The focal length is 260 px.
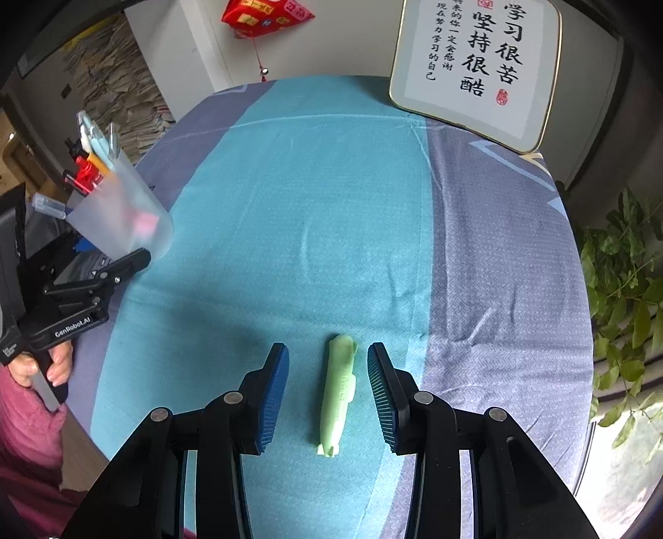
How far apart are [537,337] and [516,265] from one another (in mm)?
55

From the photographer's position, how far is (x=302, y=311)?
156 mm

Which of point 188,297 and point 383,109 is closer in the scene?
point 188,297

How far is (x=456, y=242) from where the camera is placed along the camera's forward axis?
0.540 feet

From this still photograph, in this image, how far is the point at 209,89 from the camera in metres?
0.517

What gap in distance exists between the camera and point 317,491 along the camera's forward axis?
0.352ft

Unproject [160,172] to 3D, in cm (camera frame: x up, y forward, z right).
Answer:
(14.9, 26.5, -22.8)

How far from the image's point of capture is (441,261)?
6.30 inches

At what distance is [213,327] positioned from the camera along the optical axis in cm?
15.8

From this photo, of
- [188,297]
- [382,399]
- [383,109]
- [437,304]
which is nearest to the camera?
[382,399]

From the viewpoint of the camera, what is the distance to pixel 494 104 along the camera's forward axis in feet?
0.607

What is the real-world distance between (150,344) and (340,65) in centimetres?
67.0

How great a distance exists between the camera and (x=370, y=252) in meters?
0.170

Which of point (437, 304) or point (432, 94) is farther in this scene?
point (432, 94)

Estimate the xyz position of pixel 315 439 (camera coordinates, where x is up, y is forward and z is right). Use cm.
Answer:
(-8.6, 12.2, -0.8)

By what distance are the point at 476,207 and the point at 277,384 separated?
0.627 feet

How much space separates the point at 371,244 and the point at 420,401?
0.390 feet

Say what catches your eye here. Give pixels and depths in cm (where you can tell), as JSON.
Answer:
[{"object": "potted plant", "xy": [630, 299]}, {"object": "green pen", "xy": [338, 394], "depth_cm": 12.3}, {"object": "tablecloth", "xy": [332, 207], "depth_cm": 19.2}]
